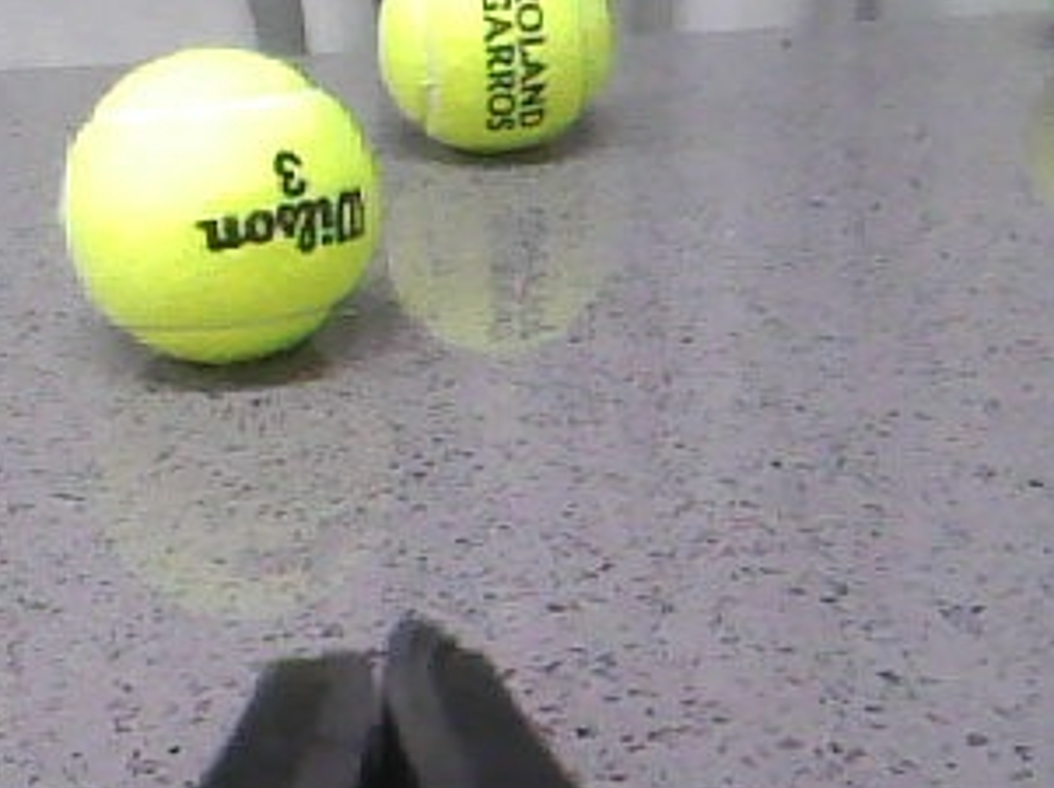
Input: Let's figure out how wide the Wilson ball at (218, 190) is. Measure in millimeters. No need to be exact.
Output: 66 millimeters.
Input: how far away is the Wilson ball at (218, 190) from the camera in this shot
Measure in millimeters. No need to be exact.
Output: 345 millimeters.
